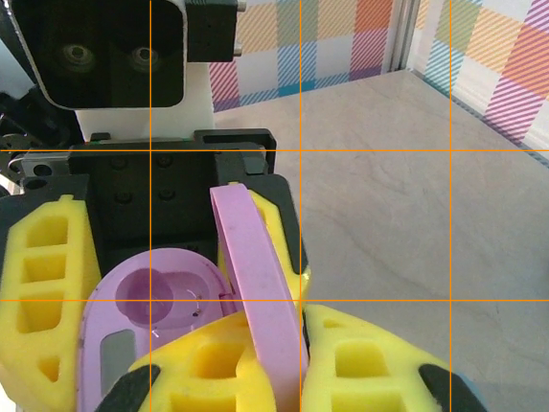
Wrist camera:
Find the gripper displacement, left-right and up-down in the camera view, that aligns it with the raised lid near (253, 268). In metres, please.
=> 0.007 left, 0.027 up
